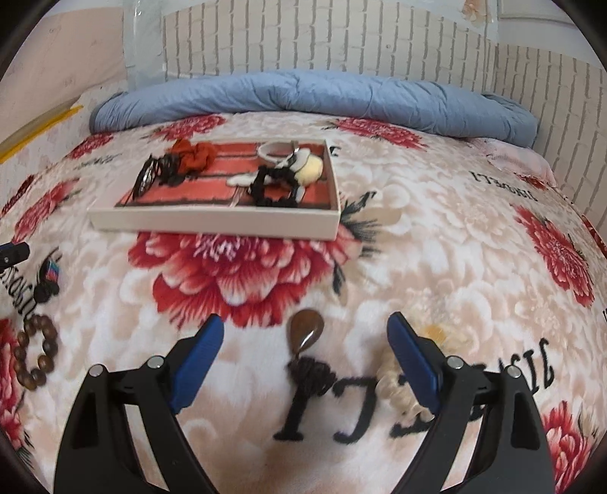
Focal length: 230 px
<question>how wide would u say the brown teardrop pendant located at <306, 325> is</question>
<answer>31 mm</answer>
<question>What's the distance to the black scrunchie located at <285, 175> from the camera position?</question>
<answer>270 mm</answer>
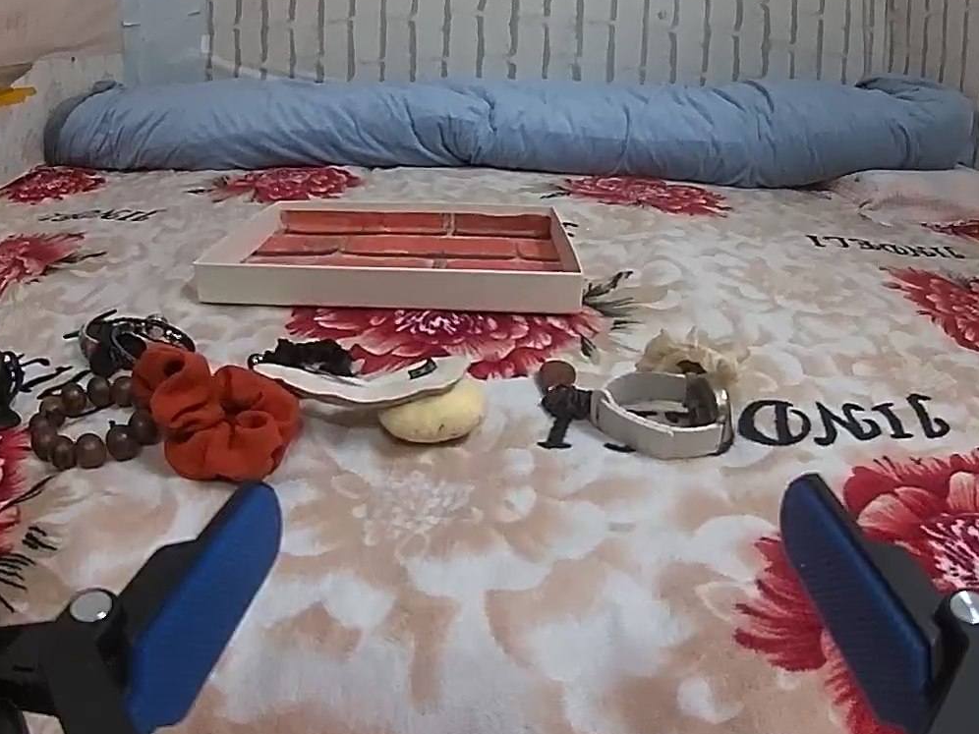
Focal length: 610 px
<question>how wide would u say the watch located at <670, 421> is</question>
<answer>81 mm</answer>
<question>What's the distance to the scrunchie from the camera position?</question>
<answer>279 mm</answer>
